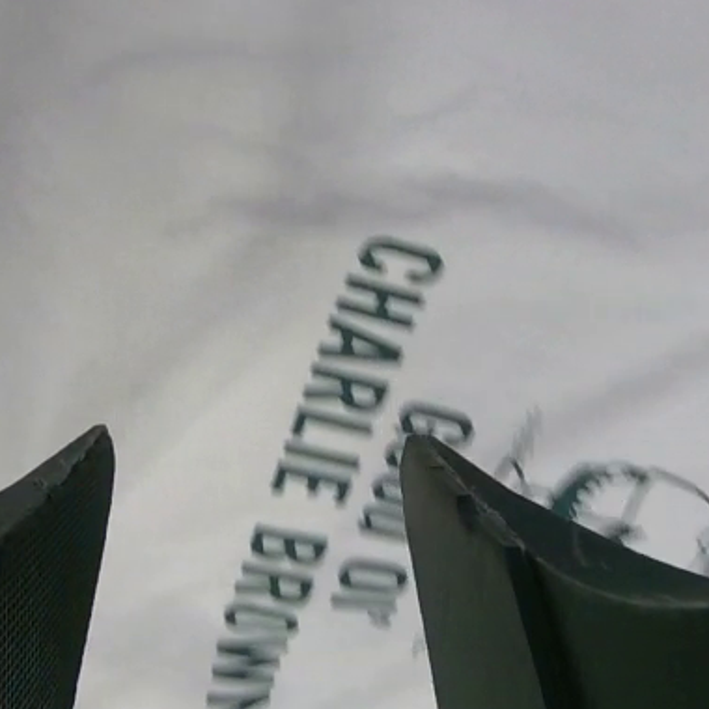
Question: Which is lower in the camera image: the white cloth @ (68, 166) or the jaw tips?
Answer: the jaw tips

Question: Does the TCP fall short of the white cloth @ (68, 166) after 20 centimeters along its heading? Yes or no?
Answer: no

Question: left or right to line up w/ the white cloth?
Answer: left

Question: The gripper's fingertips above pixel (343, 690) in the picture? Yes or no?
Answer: yes

